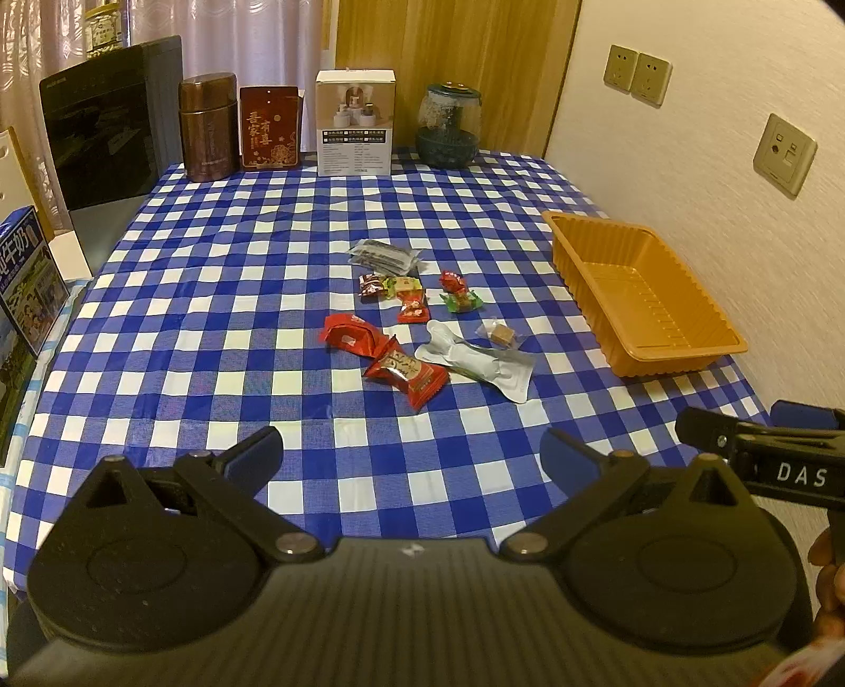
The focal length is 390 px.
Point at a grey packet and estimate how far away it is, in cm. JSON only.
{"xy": [383, 255], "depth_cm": 47.8}
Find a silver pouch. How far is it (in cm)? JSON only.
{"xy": [478, 362], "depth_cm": 36.9}
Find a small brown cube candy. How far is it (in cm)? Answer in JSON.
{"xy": [500, 334], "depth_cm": 41.4}
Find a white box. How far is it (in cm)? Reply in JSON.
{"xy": [355, 130], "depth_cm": 62.2}
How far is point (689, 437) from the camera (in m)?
0.153
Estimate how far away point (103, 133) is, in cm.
63.2
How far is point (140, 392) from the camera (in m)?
0.315
